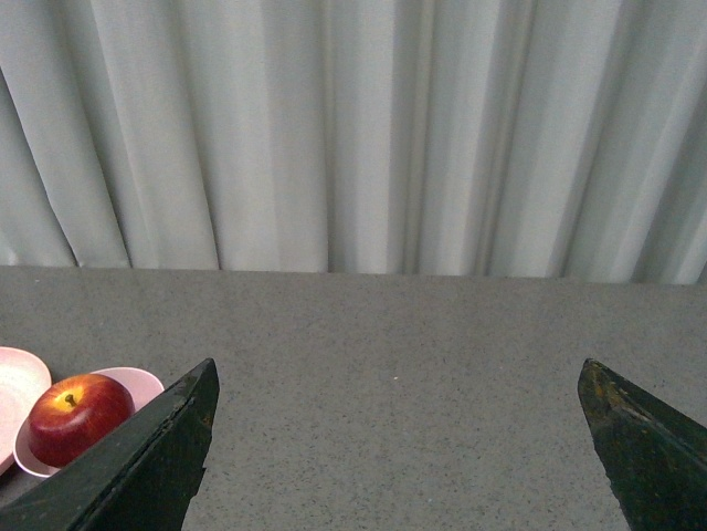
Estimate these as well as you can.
Q1. how far away is point column 309, row 398 from point column 181, row 289
(Unit: centimetres) Round it.
A1. 30

Q2. What is the direct line distance between the apple at column 77, row 416 and the bowl at column 138, row 383, in centimetres? Round it.
A2. 9

Q3. How far into the scene is the bowl at column 138, row 383, counting from the camera, in centimetres? Round it.
A3. 44

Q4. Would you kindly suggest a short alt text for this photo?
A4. Red apple in a pink bowl on a grey surface

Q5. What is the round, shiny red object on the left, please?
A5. An apple

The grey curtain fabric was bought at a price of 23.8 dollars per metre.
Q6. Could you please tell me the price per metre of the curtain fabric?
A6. 23.8 dollars per metre

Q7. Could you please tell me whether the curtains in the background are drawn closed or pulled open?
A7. The curtains are drawn closed.

